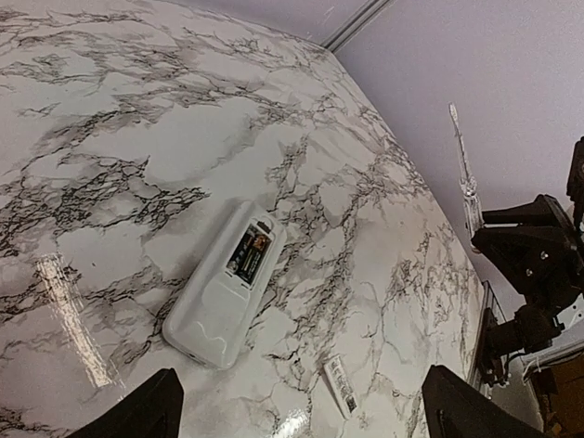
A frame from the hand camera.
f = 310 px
If you measured from the camera, how much farther would pixel column 341, row 28 be than pixel column 180, row 252? Answer in a sentence. Along the optical axis, pixel column 341, row 28 is offset behind pixel column 180, row 252 by 48.5 cm.
need distance pixel column 463, row 350 to pixel column 180, row 252
Answer in a sentence. The distance of pixel column 463, row 350 from pixel column 180, row 252 is about 44.8 cm.
Pixel column 335, row 365 and pixel column 342, row 10: which one is nearer to the camera? Answer in a sentence. For pixel column 335, row 365 versus pixel column 342, row 10, closer to the camera is pixel column 335, row 365.
Estimate the real-world distance between pixel column 335, row 365 and pixel column 422, row 16. Answer in a sentence. The straight-line distance between pixel column 335, row 365 and pixel column 422, row 16 is 75.8 cm.
Find the depth of pixel column 422, row 16. Answer in a sentence. The depth of pixel column 422, row 16 is 59.9 cm.
